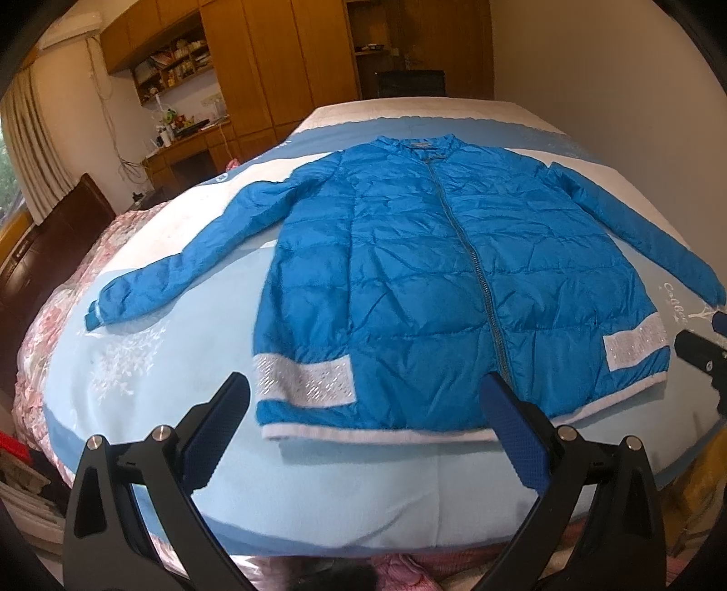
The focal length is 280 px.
The surface at (567, 195) and the cluttered desk at (181, 136) differ in depth, and the closer of them is the surface at (567, 195).
Measured from the camera, the blue quilted jacket at (435, 282) is 0.288 m away.
Taking depth into account, the blue quilted jacket at (435, 282) and the cluttered desk at (181, 136) are 3.126 m apart.
The distance between the lens and the surface at (450, 349) is 0.245 m.
Looking through the camera, the surface at (294, 498) is about 0.198 m away.
